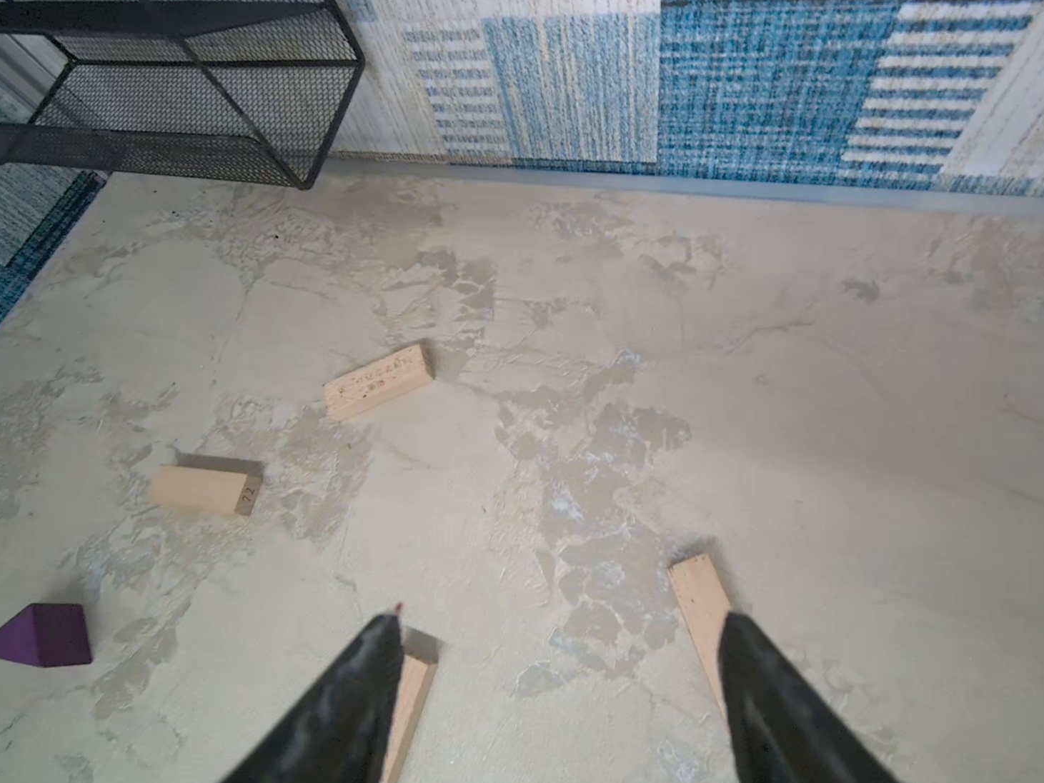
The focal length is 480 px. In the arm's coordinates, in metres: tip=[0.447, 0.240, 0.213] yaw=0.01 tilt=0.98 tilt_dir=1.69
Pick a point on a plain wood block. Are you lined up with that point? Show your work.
Plain wood block: at (419, 671)
Going straight down, the gripper lands at: (615, 654)
Offset right in the image ≈ -0.105 m
Offset up in the image ≈ -0.007 m
Image right, in the arm's axes = (cos(yaw), sin(yaw)) = (cos(0.01), sin(0.01)) = (1.000, 0.010)
Image up, in the arm's axes = (-sin(yaw), cos(yaw)) = (-0.010, 1.000)
Move = offset right × image right + offset up × image up = -0.105 × (1.000, 0.010) + (-0.007) × (-0.010, 1.000) = (-0.105, -0.008) m
New position = tip + move = (0.447, 0.240) + (-0.105, -0.008) = (0.342, 0.232) m
Distance to move = √((-0.105)² + (-0.008)²) = 0.105 m
Lined up (within 0.02 m)? 0.105 ≥ 0.02, so no
